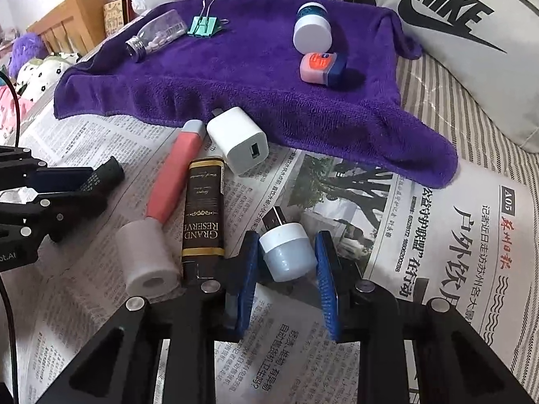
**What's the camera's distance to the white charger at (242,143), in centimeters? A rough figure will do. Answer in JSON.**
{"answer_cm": 13}

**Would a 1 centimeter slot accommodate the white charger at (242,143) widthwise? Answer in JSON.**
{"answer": false}

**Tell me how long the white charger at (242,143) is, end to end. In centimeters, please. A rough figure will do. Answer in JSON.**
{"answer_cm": 4}

